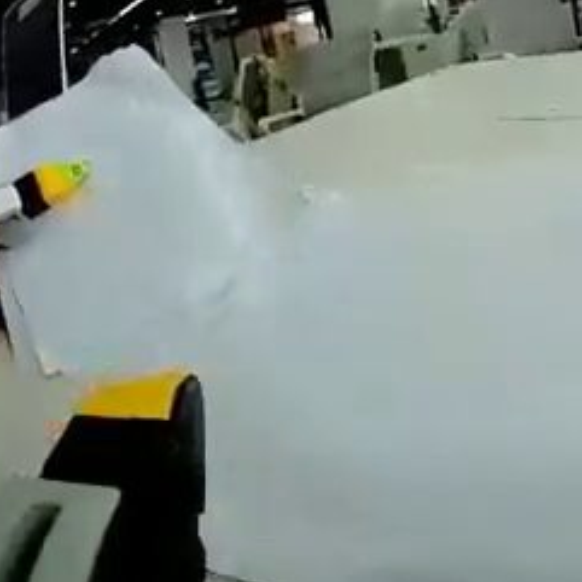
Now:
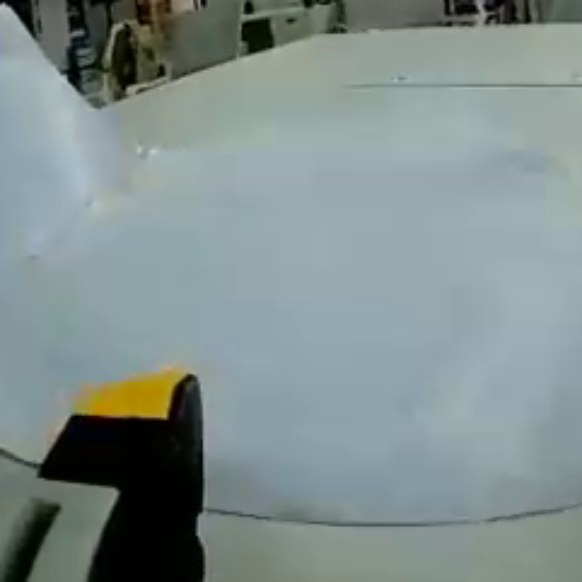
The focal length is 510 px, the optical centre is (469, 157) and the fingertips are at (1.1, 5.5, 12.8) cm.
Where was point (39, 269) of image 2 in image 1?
[194, 326]
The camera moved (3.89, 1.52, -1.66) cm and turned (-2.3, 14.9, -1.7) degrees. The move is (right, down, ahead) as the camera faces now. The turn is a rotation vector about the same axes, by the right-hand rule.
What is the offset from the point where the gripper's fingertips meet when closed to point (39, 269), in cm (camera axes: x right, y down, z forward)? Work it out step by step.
Same point in image 1: (194, 326)
Lens distortion: too large to triangulate
Depth ≈ 20.8 cm
Right of the camera ≈ -24.5 cm
Down from the camera ≈ 6.4 cm
Offset = (right, down, depth) − fingertips = (-24.5, 6.4, 20.8) − (1.1, 5.5, 12.8) = (-25.6, 0.9, 8.0) cm
Is that point where the fingertips would close? no
